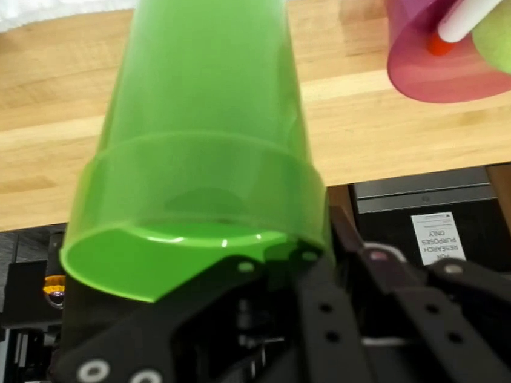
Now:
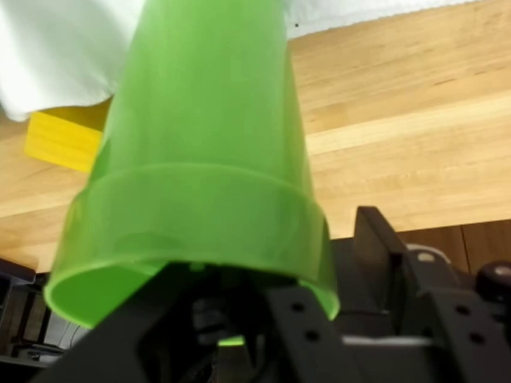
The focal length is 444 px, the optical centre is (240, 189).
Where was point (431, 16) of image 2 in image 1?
hidden
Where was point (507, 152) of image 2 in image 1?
[316, 131]
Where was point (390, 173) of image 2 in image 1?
hidden
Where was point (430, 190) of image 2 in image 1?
hidden
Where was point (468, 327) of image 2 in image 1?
on the gripper
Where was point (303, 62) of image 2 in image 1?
hidden
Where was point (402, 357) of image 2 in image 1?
on the gripper
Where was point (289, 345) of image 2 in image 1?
on the gripper
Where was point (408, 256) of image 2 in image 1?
on the gripper
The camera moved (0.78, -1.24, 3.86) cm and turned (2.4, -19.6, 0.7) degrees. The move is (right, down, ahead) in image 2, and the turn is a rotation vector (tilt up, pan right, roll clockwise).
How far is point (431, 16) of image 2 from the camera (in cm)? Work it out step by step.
Same point in image 1: hidden, so can't triangulate
Depth ≈ 22.5 cm
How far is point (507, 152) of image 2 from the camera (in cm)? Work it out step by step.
Same point in image 1: (316, 131)
Lens distortion: small
With the camera's turn undone = (316, 131) rotated by (-2.4, 19.6, -0.7) degrees = (488, 142)
Shift in x = 488 − 507 = -19 px
Pixels from centre = 488 − 240 = 248 px
Depth = (focal length × move right − pixels from centre × move ahead) / shift = (444 × 0.78 − 248 × 3.86) / (-19) = (346.32 − 957.28) / (-19) = -610.96 / (-19) = 32.2 cm
